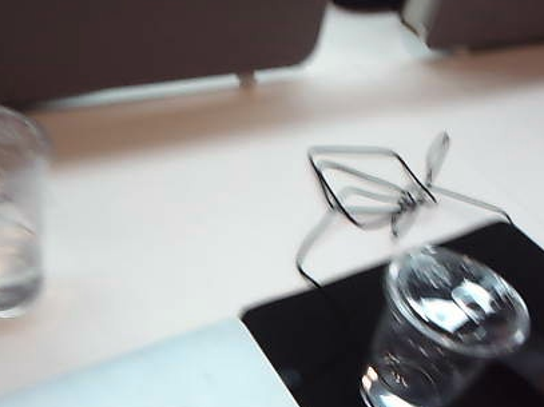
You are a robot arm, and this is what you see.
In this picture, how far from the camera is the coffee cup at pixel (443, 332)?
39.0 centimetres
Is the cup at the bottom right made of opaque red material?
No, that cup is clear and see-through.
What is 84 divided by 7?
12
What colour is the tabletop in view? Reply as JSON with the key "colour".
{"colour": "white"}
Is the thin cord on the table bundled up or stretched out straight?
Bundled up in loops
